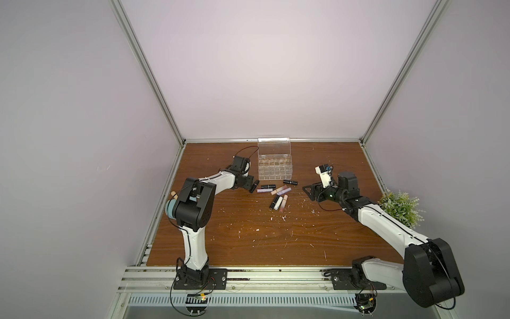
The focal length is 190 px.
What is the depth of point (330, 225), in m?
0.886
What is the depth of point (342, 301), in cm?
70.5
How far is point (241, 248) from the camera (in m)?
0.832
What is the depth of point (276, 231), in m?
0.871
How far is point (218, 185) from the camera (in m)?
0.627
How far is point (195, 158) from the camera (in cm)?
115.9
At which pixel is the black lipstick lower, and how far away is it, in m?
(276, 197), 0.967 m
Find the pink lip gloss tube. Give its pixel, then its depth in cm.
(284, 202), 95.1 cm
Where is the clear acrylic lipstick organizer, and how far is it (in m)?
(275, 158), 1.083 m
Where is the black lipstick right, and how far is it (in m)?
(285, 181), 1.030 m
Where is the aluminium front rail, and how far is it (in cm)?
(241, 280), 76.0 cm
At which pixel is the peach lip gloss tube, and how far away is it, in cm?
(273, 192), 98.4 cm
